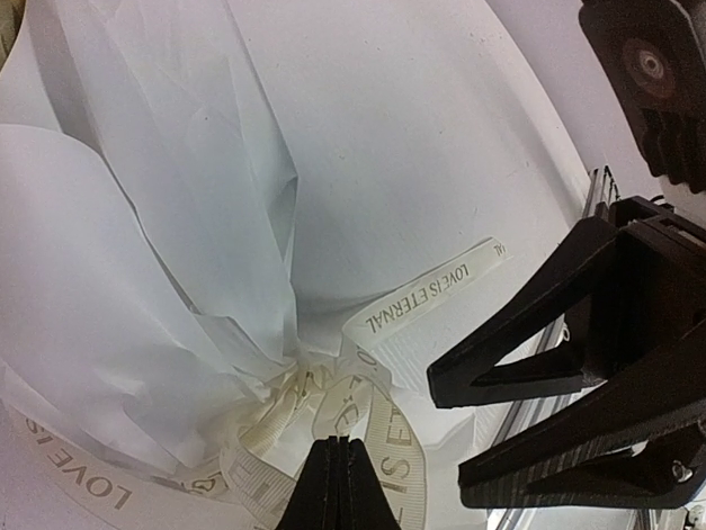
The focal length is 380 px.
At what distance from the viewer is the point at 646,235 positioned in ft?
0.313

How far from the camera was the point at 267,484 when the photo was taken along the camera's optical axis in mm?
96

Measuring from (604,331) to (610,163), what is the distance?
60.1cm

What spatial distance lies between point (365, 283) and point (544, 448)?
0.548 feet

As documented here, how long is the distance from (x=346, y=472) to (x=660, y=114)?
107 mm

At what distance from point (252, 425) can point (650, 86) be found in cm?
13.8

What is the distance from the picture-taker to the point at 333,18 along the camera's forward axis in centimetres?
26.8

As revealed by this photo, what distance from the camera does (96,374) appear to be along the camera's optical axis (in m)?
0.081

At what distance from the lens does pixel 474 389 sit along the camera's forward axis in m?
0.119

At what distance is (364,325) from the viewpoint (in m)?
0.225

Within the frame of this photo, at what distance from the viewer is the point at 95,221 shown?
3.01 inches

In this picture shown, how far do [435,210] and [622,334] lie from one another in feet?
0.612

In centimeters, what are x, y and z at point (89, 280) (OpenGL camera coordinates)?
(-6.3, -0.4, -7.7)

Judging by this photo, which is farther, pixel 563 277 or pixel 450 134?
pixel 450 134

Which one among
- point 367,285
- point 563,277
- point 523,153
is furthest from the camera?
point 523,153

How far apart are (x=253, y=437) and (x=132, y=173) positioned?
0.081m

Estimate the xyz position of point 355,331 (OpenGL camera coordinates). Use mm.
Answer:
(1, -39, -221)

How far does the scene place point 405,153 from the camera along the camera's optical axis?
27.9cm

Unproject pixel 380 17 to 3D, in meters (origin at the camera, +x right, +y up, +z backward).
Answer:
(0.027, 0.230, -0.305)

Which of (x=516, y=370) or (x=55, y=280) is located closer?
(x=55, y=280)

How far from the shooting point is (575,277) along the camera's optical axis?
105 mm

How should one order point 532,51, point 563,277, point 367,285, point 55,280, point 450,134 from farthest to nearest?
point 532,51
point 450,134
point 367,285
point 563,277
point 55,280

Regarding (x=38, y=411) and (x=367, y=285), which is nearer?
(x=38, y=411)
